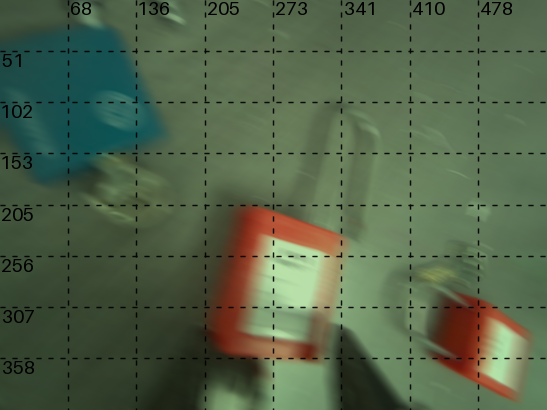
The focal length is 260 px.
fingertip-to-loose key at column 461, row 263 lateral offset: right: 12 centimeters
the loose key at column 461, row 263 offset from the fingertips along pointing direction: 7 centimeters
